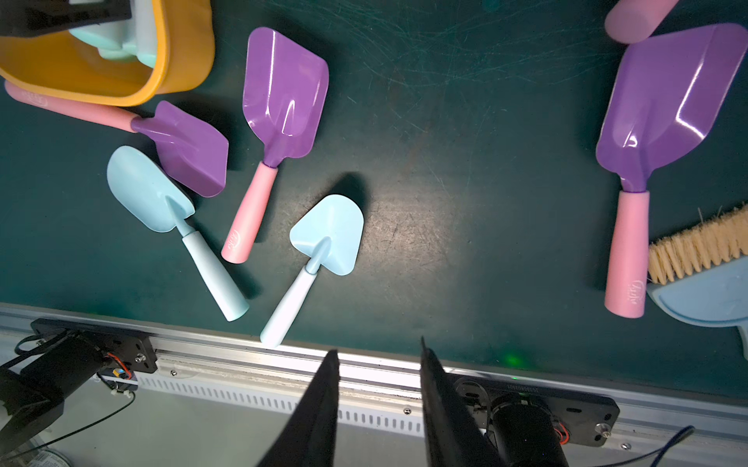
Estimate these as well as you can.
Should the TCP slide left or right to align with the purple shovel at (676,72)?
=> Right
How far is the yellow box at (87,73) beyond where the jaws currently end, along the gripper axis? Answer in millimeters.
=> 170 millimeters
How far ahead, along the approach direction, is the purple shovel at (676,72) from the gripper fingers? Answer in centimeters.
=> 14.0 centimeters
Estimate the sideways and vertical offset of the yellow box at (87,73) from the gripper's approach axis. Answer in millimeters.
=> 231 millimeters to the left / 92 millimeters up
